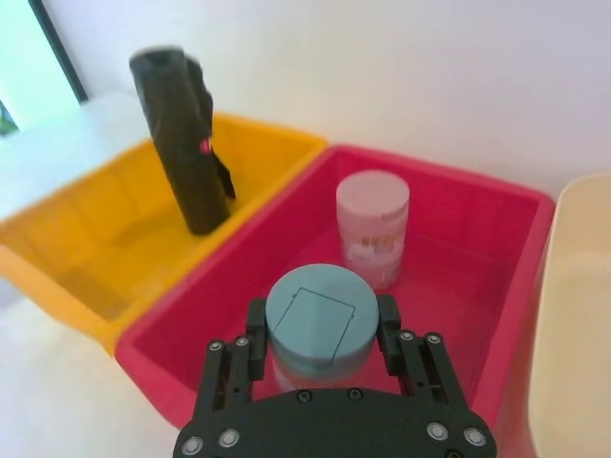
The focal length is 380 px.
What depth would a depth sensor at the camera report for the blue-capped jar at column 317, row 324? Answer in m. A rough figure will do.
0.15 m
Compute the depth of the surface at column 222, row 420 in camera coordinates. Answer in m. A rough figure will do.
0.11 m
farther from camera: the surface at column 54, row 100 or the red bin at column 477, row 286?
The surface at column 54, row 100
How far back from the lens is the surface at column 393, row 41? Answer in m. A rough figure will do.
0.33 m
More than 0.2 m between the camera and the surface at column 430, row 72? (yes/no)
Yes
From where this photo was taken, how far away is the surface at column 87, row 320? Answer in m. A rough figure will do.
0.22 m
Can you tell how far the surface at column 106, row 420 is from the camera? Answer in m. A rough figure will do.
0.24 m
